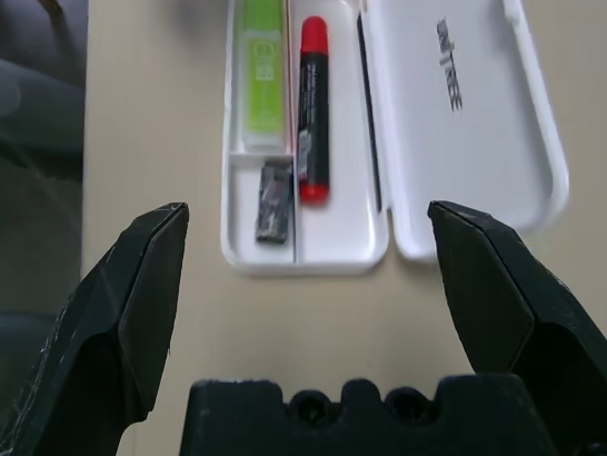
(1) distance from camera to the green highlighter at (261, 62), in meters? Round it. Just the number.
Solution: 0.27
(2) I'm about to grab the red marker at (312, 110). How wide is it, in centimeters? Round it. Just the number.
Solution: 2
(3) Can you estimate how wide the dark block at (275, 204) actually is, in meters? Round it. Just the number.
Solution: 0.02
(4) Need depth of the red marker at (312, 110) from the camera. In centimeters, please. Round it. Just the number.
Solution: 26
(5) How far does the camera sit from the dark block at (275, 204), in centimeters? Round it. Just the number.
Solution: 24
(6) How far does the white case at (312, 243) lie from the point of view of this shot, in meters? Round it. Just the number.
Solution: 0.24
